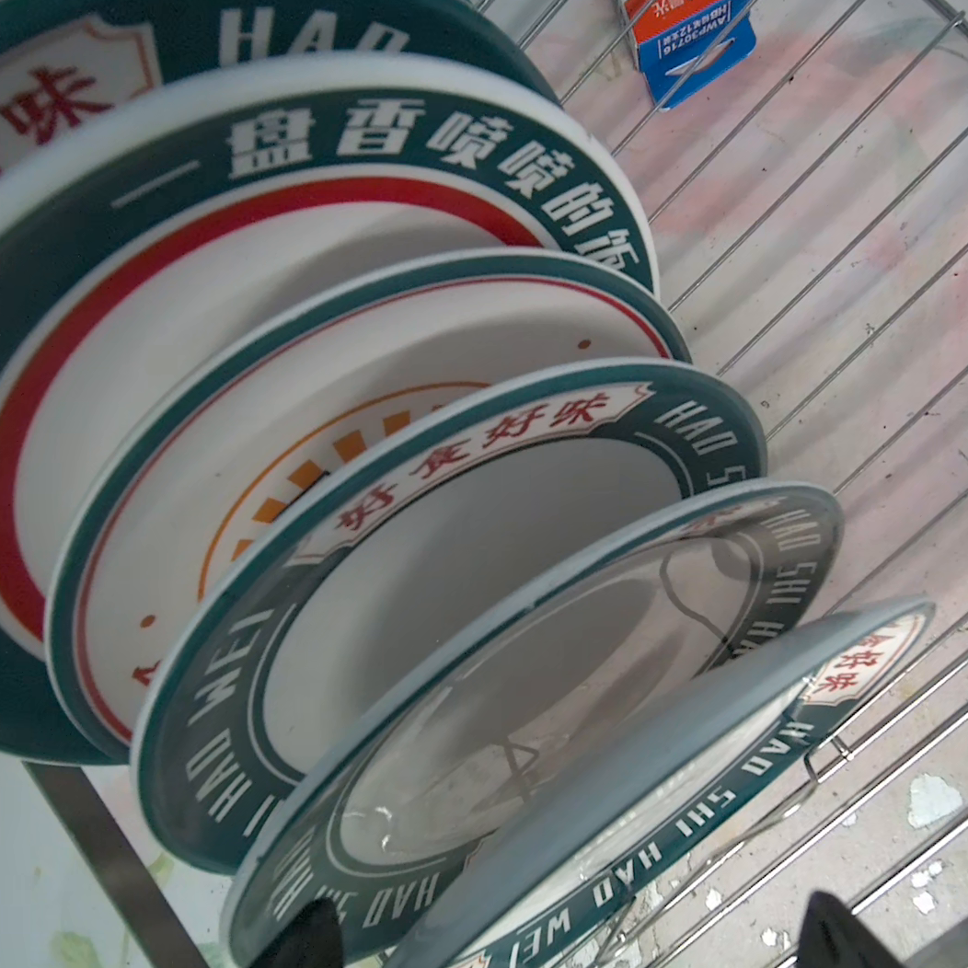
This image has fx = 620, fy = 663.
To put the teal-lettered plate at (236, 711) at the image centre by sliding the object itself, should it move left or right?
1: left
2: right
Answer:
2
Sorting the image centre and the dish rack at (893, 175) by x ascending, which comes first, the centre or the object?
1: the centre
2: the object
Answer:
1
